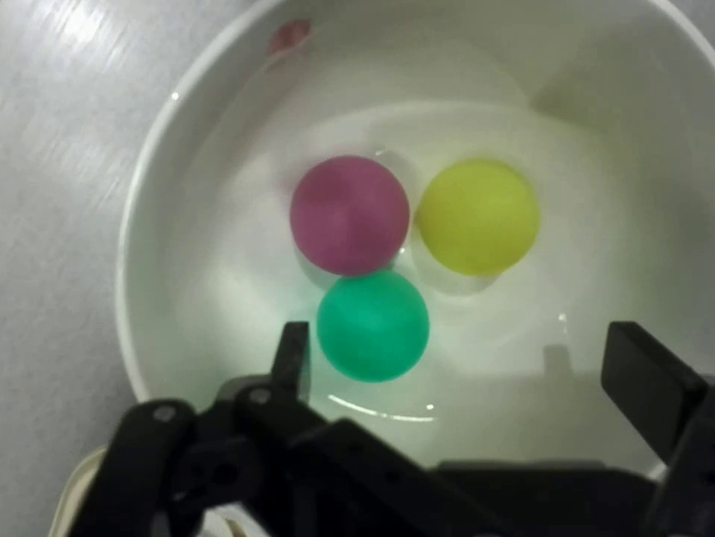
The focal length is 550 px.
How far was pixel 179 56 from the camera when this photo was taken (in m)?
0.192

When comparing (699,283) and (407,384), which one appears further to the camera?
(407,384)

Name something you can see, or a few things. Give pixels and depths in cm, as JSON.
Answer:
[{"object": "pink ball", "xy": [349, 215], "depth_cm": 16.8}, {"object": "bowl", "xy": [666, 179], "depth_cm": 17.4}]

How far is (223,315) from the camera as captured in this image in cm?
18.2

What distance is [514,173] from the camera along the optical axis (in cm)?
18.3

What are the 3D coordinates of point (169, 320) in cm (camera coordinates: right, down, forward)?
(-5.4, 1.5, 15.6)

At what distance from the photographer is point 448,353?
0.217m

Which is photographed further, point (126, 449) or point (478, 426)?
point (478, 426)

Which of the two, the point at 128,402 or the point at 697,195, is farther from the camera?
the point at 128,402

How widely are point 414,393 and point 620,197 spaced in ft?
0.339

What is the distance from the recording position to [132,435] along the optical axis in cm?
10.1

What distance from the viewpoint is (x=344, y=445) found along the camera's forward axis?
92 millimetres

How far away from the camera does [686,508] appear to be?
0.252 ft

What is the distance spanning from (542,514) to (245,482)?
0.201 feet

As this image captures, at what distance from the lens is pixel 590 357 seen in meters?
0.205

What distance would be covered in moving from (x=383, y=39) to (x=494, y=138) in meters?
0.059

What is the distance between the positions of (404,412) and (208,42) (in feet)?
0.506

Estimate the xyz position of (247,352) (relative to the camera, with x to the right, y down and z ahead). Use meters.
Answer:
(-0.039, 0.029, 0.191)
